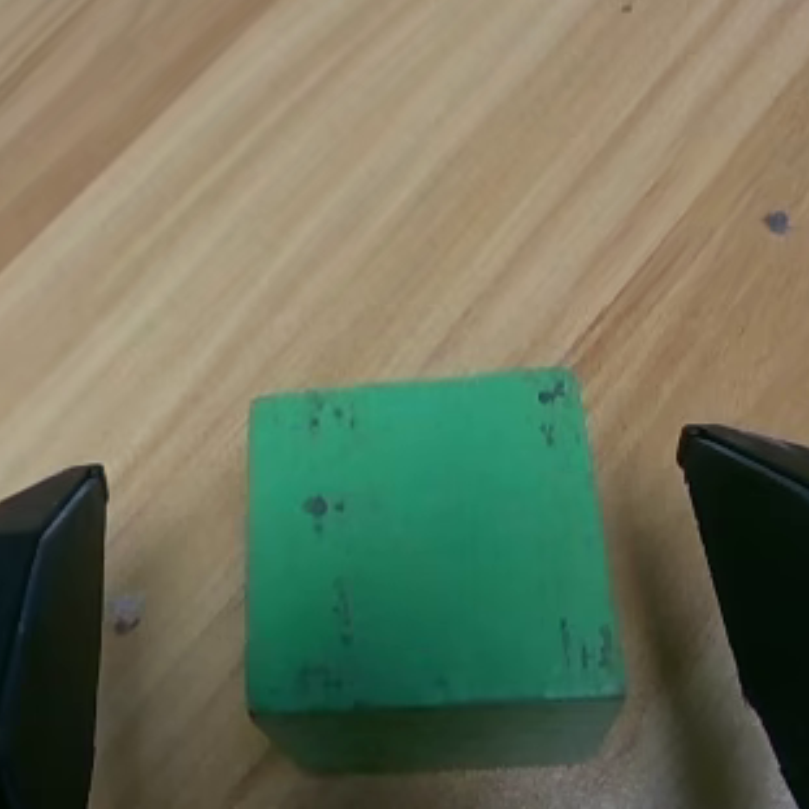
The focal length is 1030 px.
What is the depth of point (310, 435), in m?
0.122
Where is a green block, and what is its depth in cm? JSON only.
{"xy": [430, 589], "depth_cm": 11.1}
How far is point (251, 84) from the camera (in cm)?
20.7
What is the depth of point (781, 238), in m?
0.169
